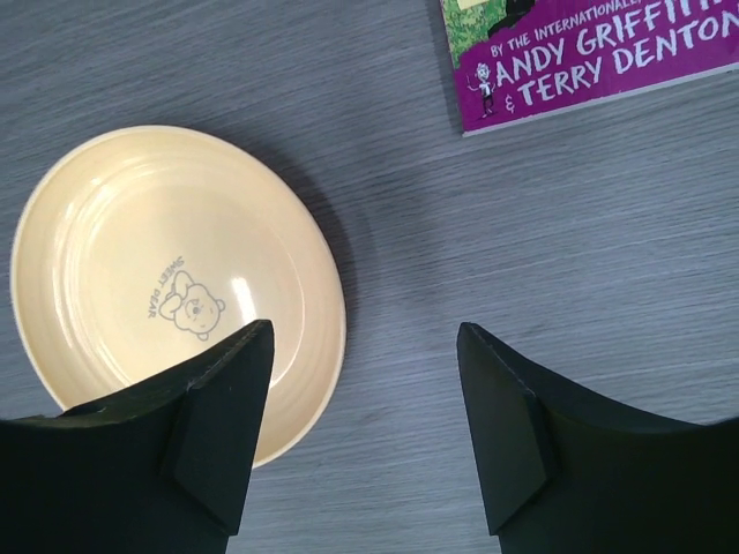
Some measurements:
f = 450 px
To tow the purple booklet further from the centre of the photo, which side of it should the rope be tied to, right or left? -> right
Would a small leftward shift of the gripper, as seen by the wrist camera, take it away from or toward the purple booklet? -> away from
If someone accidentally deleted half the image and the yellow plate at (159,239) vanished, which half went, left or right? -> left
